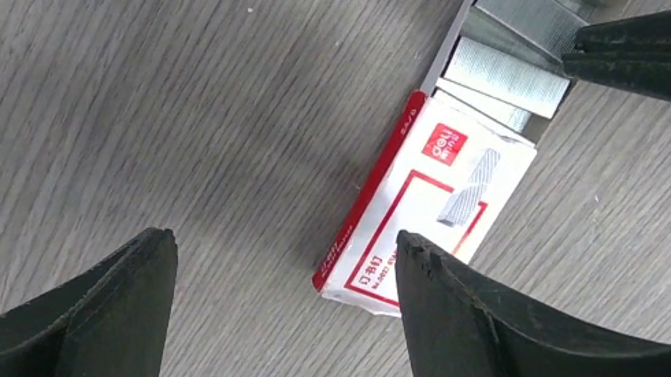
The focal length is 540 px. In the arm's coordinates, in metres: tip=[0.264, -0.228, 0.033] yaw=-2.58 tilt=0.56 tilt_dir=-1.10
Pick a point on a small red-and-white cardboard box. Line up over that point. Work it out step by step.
Small red-and-white cardboard box: pixel (445, 176)
Spot straight below the gripper: (280, 214)
Offset right in the picture ≈ 0.048 m
Offset up in the picture ≈ 0.016 m
Picture right, in the arm's axes = (cos(yaw), sin(yaw)) = (cos(-2.58), sin(-2.58)) = (-0.846, -0.533)
Picture up, in the arm's axes = (-sin(yaw), cos(yaw)) = (0.533, -0.846)
Move = offset right * picture right + offset up * picture up = 0.048 * (-0.846, -0.533) + 0.016 * (0.533, -0.846) = (-0.032, -0.039) m
Goal = tip + move = (0.264, -0.228) + (-0.032, -0.039) = (0.232, -0.267) m
Length of the move = sqrt((-0.032)^2 + (-0.039)^2) = 0.050 m
Lined up already (within 0.02 m)? 0.050 >= 0.02, so no
